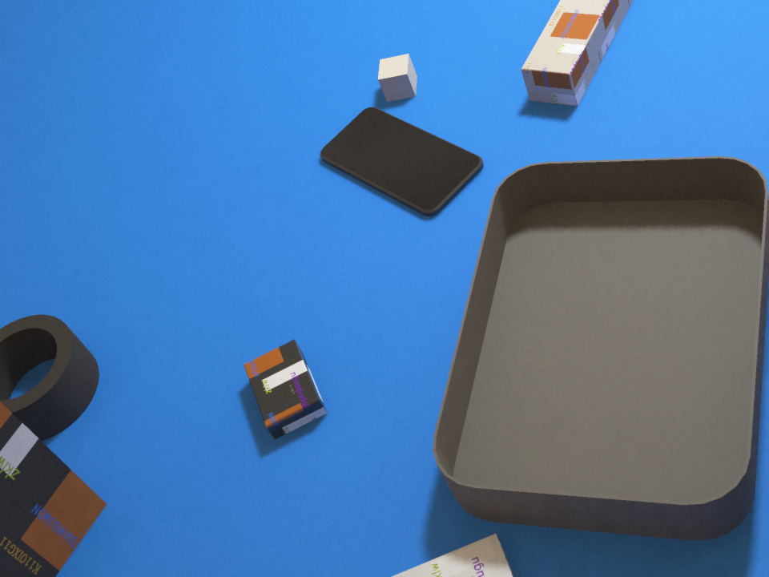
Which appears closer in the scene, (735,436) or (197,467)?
(735,436)

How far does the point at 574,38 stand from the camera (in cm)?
104.3

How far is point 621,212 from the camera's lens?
94.8 centimetres

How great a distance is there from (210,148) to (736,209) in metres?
0.540

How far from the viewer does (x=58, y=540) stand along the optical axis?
89.3 centimetres

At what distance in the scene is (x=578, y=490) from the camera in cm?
80.4

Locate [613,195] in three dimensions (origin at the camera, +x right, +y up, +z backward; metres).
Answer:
(0.193, 0.078, -0.953)

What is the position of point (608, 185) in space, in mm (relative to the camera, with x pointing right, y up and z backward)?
(187, 86, -944)

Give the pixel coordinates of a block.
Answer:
(397, 78)

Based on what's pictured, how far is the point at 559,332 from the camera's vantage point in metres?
0.893

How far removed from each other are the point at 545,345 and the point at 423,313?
4.52 inches

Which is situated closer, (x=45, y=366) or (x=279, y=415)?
(x=279, y=415)

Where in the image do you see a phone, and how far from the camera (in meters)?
[402,161], 1.061 meters

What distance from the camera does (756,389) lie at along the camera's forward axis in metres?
0.769

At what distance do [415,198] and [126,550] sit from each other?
1.291ft

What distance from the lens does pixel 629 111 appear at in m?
1.022

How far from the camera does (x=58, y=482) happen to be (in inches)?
34.54

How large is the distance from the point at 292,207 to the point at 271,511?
323 millimetres

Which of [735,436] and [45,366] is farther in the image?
[45,366]
